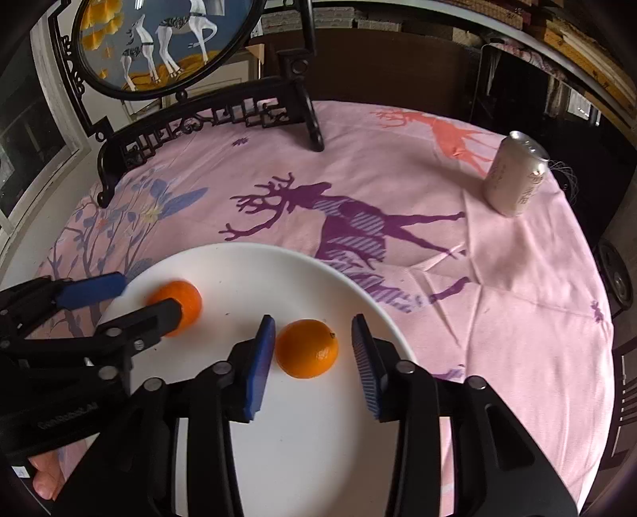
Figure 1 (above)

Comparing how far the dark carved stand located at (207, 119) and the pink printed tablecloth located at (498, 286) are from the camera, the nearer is the pink printed tablecloth.
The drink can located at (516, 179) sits 18.3 cm from the camera.
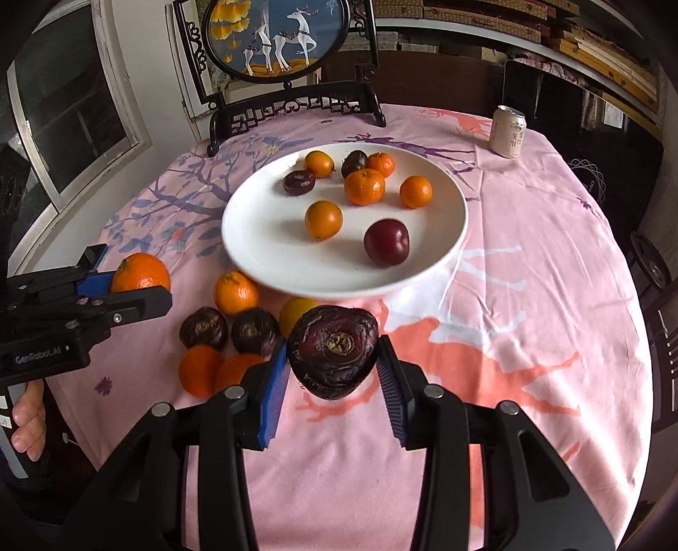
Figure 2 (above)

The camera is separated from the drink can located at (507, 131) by 32.7 cm.
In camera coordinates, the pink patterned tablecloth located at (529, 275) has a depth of 20.5 cm.
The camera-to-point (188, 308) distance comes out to 22.8 cm.
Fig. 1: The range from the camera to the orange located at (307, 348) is 12.9 cm.
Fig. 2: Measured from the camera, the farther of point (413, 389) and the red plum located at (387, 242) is the red plum located at (387, 242).
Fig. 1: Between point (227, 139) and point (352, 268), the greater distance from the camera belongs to point (227, 139).
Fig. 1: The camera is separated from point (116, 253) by 23.1 cm.
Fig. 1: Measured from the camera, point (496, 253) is 19.0 cm away.
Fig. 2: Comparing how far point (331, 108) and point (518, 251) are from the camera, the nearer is point (518, 251).
